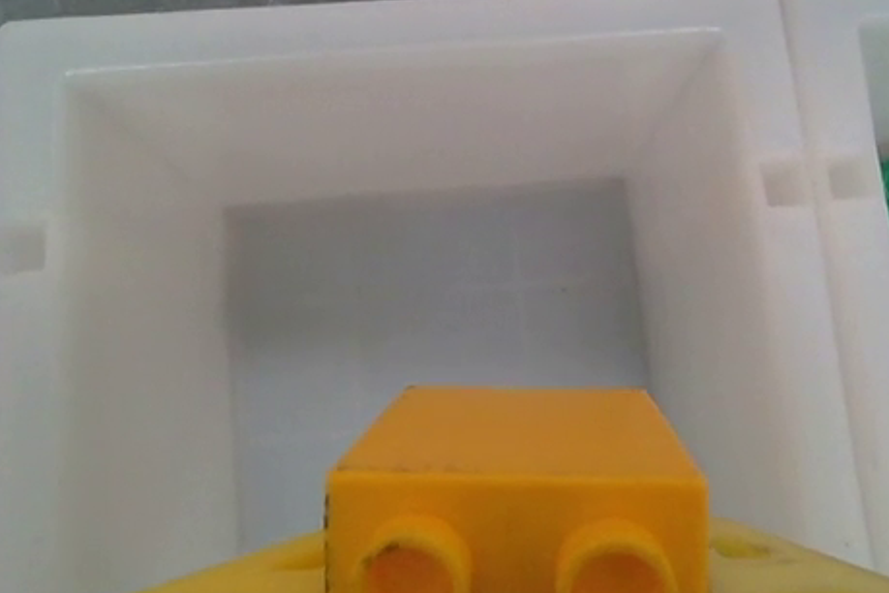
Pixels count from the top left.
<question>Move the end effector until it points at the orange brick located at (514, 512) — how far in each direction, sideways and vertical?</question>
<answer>Left 0.1 centimeters, up 2.8 centimeters</answer>
